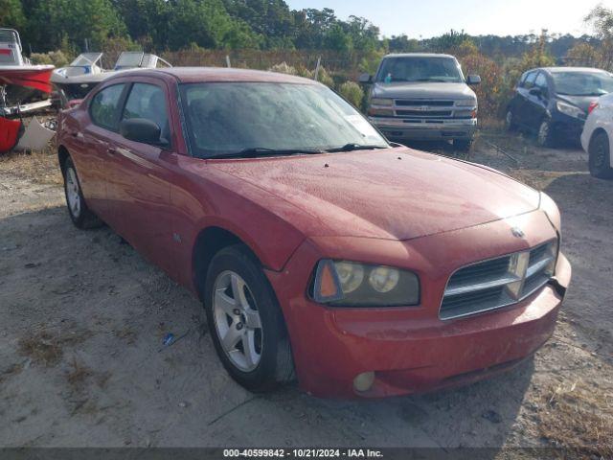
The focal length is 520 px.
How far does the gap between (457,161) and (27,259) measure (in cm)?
386

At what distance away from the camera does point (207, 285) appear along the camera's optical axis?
2980mm

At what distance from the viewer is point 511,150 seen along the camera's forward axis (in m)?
10.8

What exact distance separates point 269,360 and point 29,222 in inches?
172

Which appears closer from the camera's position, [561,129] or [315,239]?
[315,239]

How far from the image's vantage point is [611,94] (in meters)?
8.20

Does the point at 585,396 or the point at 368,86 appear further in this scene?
the point at 368,86

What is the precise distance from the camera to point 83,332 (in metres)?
3.49

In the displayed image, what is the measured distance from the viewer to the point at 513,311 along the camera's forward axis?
2.49 m

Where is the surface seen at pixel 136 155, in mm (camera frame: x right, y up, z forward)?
(-1216, 531, 3684)

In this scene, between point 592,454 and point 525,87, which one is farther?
point 525,87

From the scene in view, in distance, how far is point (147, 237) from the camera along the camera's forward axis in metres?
3.74

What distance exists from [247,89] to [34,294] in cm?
230

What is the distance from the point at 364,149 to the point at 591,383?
6.86 ft

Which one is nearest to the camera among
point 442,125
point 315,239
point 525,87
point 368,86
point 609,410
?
point 315,239

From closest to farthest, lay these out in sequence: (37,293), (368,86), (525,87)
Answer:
(37,293) → (525,87) → (368,86)

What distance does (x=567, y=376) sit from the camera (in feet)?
9.89

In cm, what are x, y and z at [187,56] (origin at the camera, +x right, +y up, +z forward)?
(-577, 842, 2494)

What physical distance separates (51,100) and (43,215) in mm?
8826

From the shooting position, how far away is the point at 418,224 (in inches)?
97.1

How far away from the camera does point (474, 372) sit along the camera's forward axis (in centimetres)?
242

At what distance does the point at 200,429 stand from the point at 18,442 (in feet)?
2.83

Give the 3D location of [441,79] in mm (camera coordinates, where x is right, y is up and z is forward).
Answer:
(2684, 3008, 10273)
